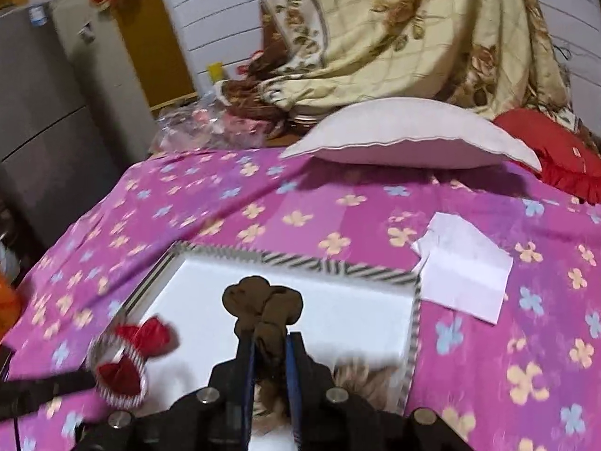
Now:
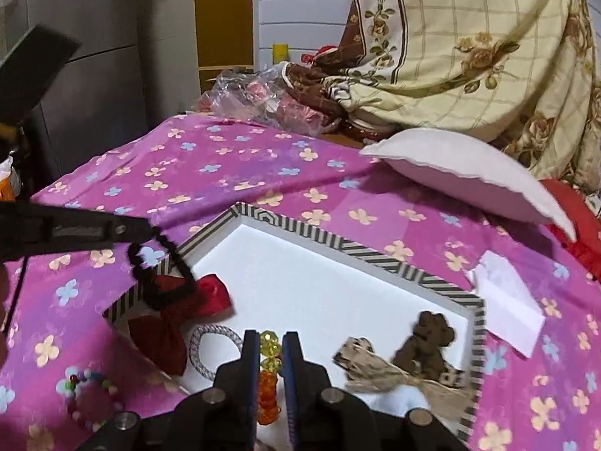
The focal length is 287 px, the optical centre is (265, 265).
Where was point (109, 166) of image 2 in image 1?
[82, 231]
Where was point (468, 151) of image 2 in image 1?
[389, 116]
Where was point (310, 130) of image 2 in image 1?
[253, 142]
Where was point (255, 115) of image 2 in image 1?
[205, 142]
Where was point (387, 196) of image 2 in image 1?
[325, 188]
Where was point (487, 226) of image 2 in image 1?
[437, 185]
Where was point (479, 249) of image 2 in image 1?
[428, 213]
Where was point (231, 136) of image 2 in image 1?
[182, 172]
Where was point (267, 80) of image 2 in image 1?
[207, 104]
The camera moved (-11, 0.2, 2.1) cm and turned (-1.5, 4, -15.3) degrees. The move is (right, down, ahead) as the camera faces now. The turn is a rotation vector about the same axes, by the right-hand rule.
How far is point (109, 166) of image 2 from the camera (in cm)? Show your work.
In image 1: (82, 231)
Lens distortion: too large to triangulate
Estimated depth ≈ 57.6 cm
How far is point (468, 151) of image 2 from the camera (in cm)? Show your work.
In image 1: (389, 116)
Lens distortion: too large to triangulate
Estimated depth ≈ 36.9 cm
